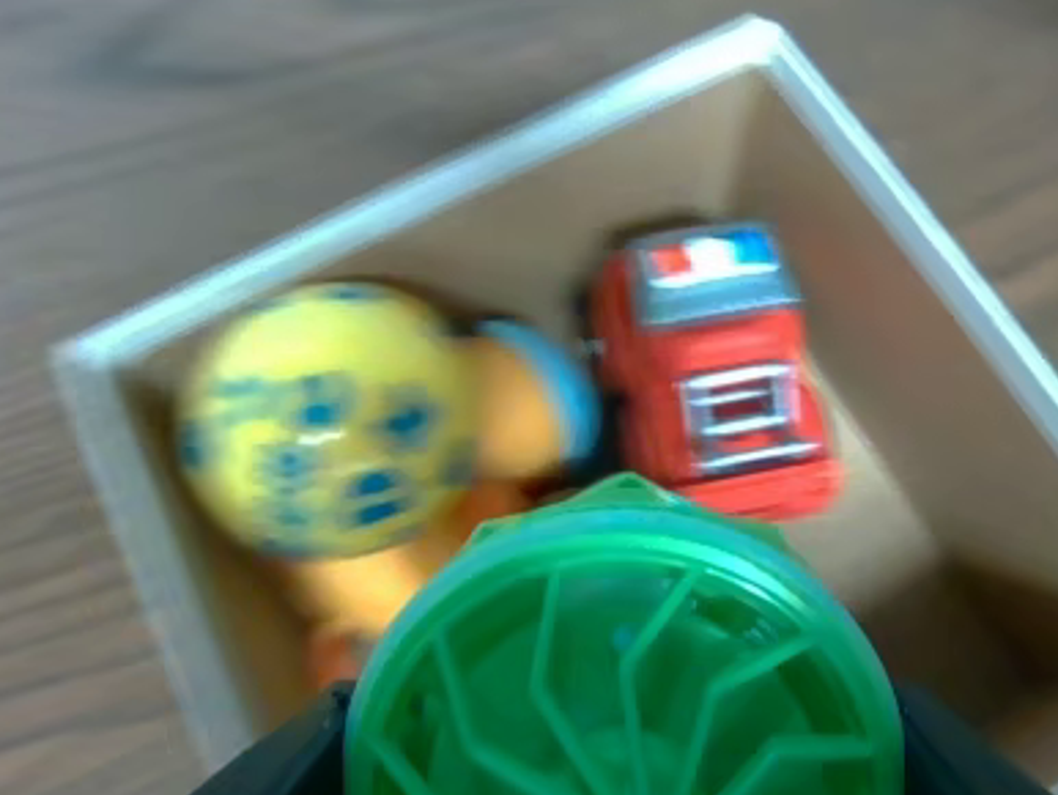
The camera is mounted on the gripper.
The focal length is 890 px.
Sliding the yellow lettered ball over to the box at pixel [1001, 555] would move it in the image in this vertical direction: down.
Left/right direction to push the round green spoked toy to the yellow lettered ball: left.
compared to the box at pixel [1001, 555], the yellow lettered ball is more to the left in this shot.
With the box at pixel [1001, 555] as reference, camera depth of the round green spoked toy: closer.
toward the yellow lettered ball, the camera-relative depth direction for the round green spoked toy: farther
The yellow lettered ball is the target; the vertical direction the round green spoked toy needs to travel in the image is up.
